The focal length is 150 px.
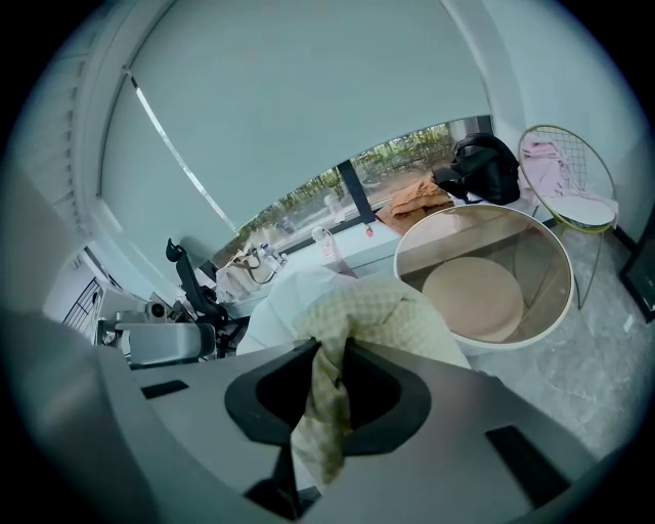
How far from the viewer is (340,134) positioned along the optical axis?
60.3cm

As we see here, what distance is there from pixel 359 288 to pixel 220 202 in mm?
1143

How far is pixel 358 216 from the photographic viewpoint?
3.222 feet

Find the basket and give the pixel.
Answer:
(491,288)

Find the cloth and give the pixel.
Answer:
(379, 307)

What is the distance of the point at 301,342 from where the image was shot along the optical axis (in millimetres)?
96

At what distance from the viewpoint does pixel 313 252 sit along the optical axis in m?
1.048

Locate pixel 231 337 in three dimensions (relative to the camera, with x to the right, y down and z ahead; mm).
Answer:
(-974, 734, 1311)

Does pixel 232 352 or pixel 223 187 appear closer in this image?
pixel 223 187

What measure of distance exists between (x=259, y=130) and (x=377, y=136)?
583mm

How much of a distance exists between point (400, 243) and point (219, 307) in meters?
1.459

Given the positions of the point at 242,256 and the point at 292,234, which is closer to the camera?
the point at 242,256

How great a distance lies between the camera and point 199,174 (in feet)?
2.411

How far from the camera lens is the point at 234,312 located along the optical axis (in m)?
1.441

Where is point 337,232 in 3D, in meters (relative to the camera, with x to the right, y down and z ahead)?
(0.057, -0.219, 1.073)

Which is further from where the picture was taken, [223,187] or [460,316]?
[223,187]

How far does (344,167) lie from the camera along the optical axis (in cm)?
74.2

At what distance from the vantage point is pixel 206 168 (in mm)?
714

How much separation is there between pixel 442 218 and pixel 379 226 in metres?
0.352
